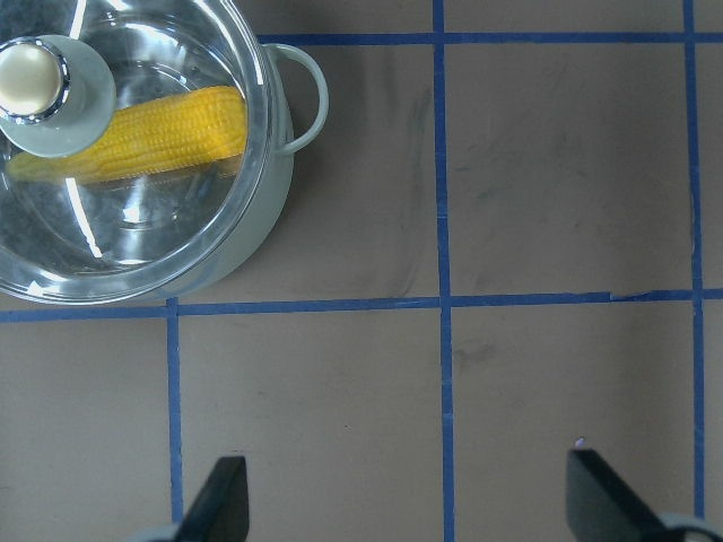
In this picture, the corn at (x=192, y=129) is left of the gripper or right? left
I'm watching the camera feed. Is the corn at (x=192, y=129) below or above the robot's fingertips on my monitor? above
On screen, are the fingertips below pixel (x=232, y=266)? yes
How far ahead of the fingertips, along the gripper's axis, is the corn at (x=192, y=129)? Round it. 9 inches
